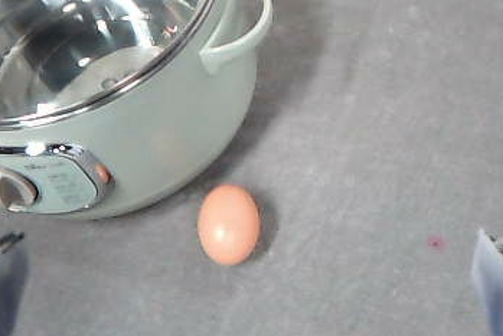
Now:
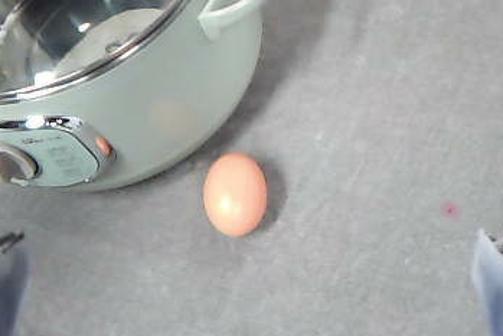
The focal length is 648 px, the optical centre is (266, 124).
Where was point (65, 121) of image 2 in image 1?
[68, 148]
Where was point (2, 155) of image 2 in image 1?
[3, 180]
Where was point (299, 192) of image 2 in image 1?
[290, 224]
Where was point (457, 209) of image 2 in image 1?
[442, 243]
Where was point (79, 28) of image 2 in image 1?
[80, 62]
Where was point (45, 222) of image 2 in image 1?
[39, 250]
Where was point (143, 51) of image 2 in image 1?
[145, 83]
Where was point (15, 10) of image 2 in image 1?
[19, 43]
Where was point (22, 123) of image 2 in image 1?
[24, 149]
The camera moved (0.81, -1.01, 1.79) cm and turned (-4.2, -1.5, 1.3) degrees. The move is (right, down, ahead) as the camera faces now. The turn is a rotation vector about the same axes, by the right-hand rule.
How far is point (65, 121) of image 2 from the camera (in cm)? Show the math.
In image 1: (68, 148)
Lens distortion: small
With the camera's turn undone = (68, 148) rotated by (4.2, 1.5, -1.3) degrees = (87, 105)
Parallax in x = 87 - 65 = 22 px
Pixels from centre = 87 - 266 = -179 px
Depth = (focal length · move right - pixels from centre · move ahead) / parallax = (648 · 0.81 - (-179) · 1.79) / 22 = (524.88 - (-320.41)) / 22 = 845.29 / 22 = 38.4 cm
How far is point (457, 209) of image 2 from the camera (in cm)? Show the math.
In image 1: (442, 243)
Lens distortion: small
With the camera's turn undone = (442, 243) rotated by (4.2, 1.5, -1.3) degrees = (461, 191)
Parallax in y = 191 - 209 = -18 px
Pixels from centre = 191 - 124 = 67 px
Depth = (focal length · move down - pixels from centre · move ahead) / parallax = (648 · (-1.01) - 67 · 1.79) / (-18) = (-654.48 - 119.93) / (-18) = -774.41 / (-18) = 43.0 cm
